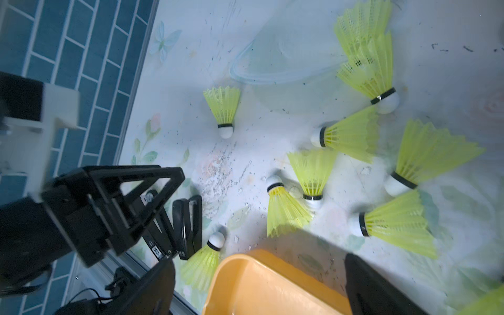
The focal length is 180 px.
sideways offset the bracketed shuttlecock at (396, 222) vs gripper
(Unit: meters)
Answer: Right by 0.151 meters
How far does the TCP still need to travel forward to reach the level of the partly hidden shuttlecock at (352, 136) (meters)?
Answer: Approximately 0.135 meters
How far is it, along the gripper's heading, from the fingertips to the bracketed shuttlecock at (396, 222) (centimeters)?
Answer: Approximately 8.1 centimeters
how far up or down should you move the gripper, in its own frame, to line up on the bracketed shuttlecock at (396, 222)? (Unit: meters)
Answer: Down by 0.050 meters
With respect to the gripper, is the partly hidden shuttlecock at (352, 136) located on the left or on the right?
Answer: Right
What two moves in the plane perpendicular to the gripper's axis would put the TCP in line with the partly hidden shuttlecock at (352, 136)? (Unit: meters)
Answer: Right by 0.114 meters and up by 0.021 meters
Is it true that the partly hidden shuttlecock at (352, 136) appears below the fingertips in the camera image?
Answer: No
